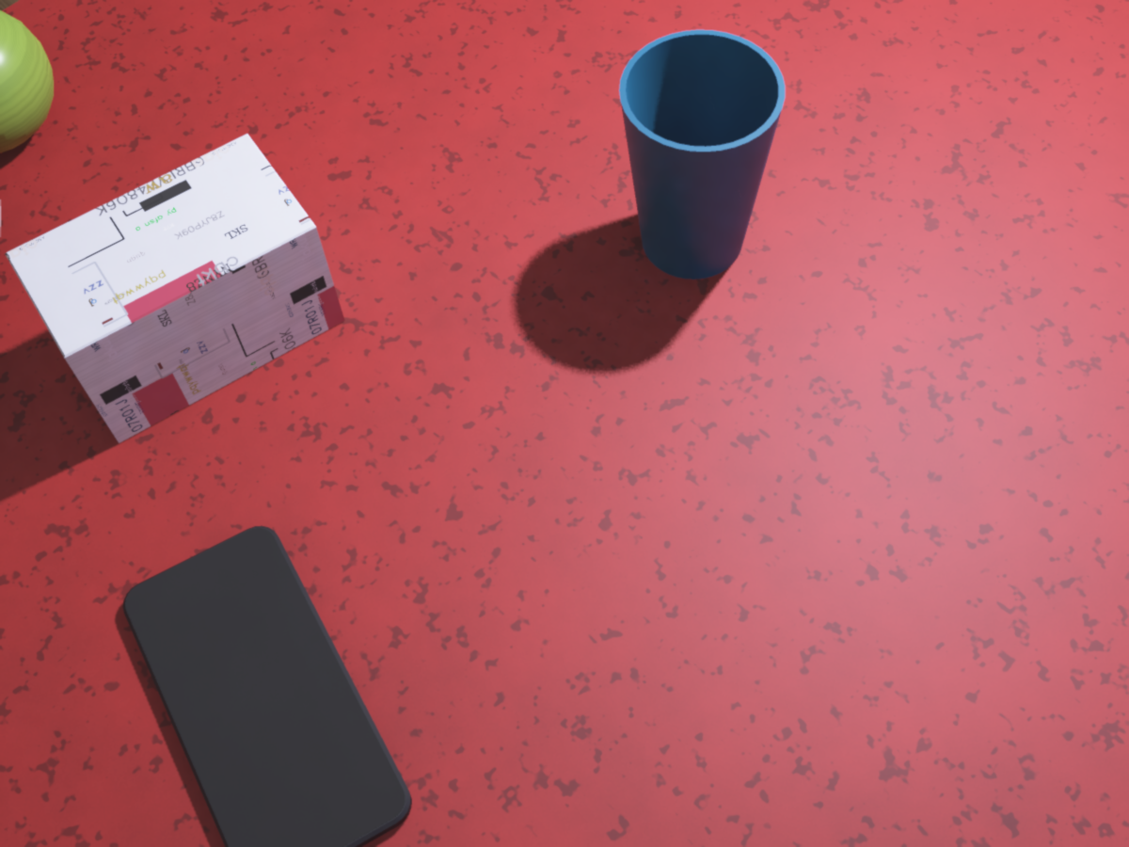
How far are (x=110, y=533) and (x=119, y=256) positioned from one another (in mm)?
130

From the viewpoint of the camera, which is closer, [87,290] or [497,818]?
[497,818]

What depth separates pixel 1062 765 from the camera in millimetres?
576

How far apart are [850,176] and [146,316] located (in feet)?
1.230

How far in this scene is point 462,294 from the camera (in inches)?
28.09

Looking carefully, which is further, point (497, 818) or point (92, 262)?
point (92, 262)

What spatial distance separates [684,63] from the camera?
662 millimetres

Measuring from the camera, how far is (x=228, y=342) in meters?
0.666

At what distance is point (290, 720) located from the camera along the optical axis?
59.1cm

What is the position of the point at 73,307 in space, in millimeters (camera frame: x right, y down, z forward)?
(-222, -53, 622)

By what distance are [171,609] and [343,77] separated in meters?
0.338

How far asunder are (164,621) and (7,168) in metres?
0.308

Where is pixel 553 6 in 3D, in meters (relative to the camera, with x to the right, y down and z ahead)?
(-0.006, -0.249, 0.819)

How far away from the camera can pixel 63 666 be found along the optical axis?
617 millimetres

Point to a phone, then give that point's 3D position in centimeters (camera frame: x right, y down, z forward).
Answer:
(264, 700), at (-13.0, 12.0, 59.6)

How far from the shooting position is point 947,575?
622mm

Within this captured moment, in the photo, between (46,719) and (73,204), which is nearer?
(46,719)

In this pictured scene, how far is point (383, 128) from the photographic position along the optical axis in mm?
775

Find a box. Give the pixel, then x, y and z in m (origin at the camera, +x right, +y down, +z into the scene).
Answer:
(181, 285), at (-0.175, -0.063, 0.626)
